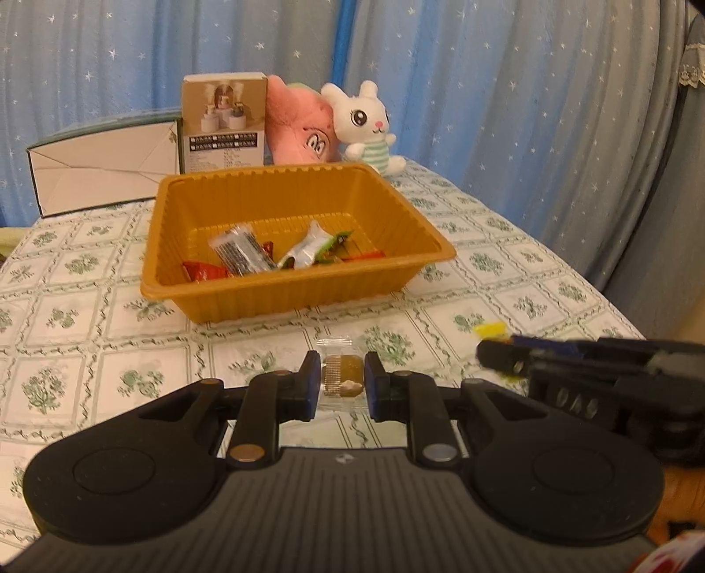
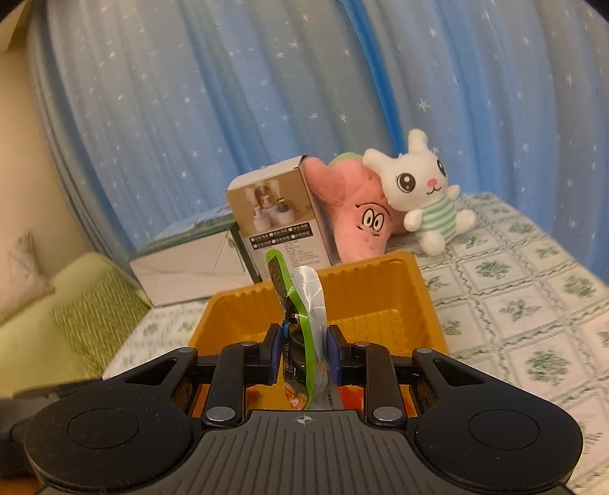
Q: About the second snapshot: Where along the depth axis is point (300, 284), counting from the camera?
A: roughly 0.130 m
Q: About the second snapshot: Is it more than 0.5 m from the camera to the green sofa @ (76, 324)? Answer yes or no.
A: yes
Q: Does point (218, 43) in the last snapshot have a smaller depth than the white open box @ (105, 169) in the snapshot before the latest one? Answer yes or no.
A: no
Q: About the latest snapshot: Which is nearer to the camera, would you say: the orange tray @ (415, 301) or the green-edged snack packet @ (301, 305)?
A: the green-edged snack packet
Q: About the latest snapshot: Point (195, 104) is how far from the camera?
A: roughly 0.698 m
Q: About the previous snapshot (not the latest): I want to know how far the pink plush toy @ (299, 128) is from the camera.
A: roughly 0.507 m
